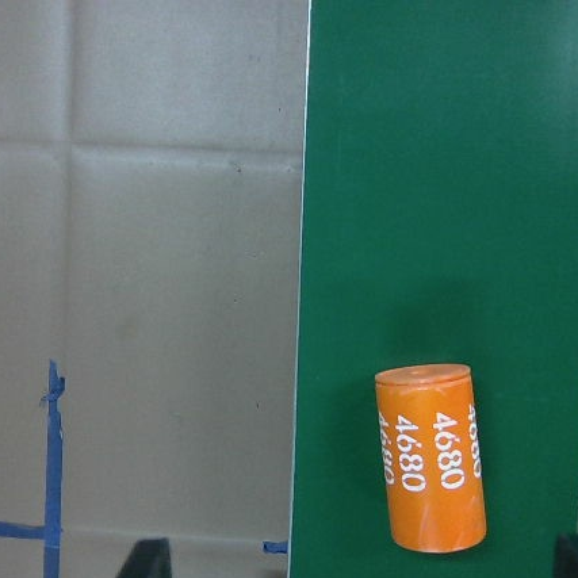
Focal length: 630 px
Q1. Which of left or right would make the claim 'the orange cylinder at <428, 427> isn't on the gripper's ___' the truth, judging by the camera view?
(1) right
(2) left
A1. 2

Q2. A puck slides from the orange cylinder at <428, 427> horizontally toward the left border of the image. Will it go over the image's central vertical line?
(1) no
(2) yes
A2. 2

